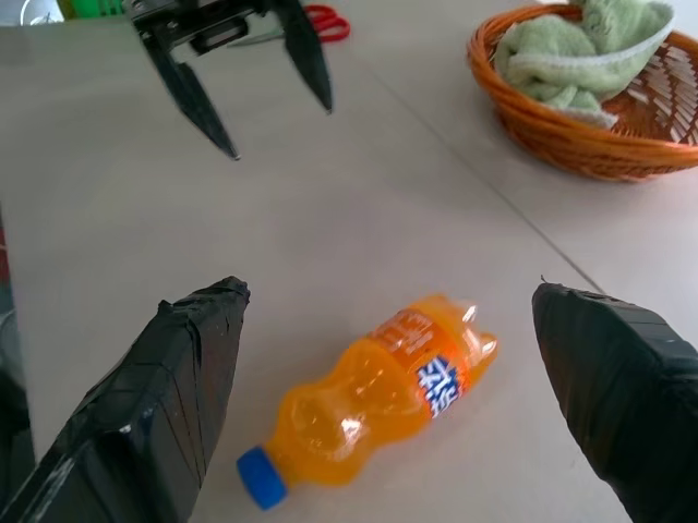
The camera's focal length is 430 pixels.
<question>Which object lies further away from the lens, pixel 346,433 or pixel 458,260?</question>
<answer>pixel 458,260</answer>
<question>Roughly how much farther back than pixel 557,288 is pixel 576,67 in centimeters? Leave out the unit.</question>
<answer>31.9</answer>
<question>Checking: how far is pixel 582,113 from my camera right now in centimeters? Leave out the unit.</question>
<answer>40.6</answer>
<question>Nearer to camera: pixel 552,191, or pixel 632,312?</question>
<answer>pixel 632,312</answer>
